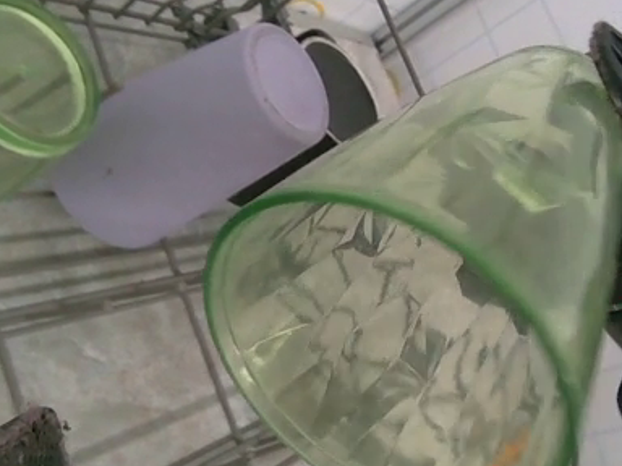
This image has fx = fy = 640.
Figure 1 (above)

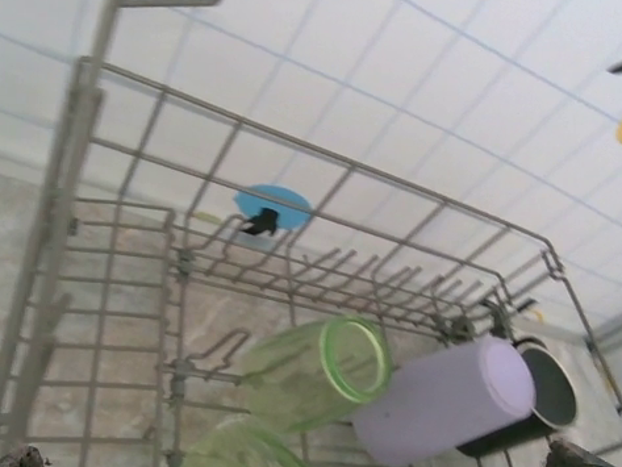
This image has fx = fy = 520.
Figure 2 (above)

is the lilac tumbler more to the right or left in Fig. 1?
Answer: left
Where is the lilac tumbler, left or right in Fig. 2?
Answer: right
